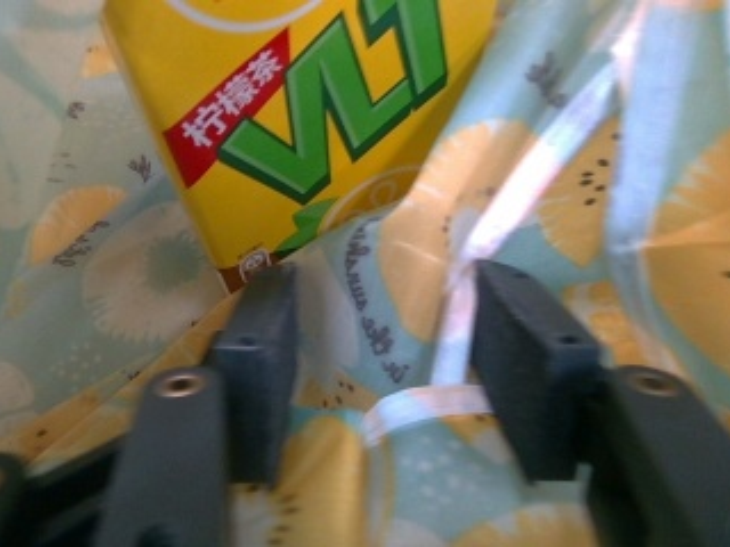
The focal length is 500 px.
the yellow carton @ <297, 112> range from camera (centimeters):
8.6
the spot at pixel <361, 92> camera depth (centimeters):
9.0
the spot at pixel <514, 317> depth from viewpoint (centimeters):
7.5
the spot at pixel <607, 484> range from camera (centimeters):
6.5
estimated 3D distance, the spot at pixel <509, 361> to the yellow carton @ <297, 112> (centimeters):
5.4
deeper of the spot at pixel <509, 361> and the spot at pixel <284, 185>:
spot at pixel <284, 185>
sensor-to-spot at pixel <516, 108> distance (centimeters):
8.6
